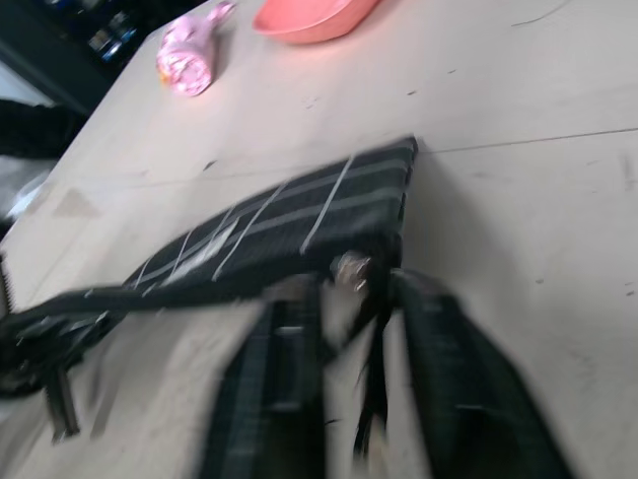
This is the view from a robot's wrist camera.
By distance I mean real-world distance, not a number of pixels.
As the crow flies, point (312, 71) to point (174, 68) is 18.5 centimeters.
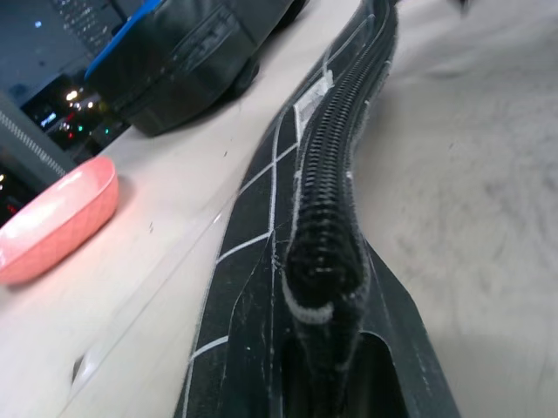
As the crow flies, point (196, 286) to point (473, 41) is 22.4 centimeters.
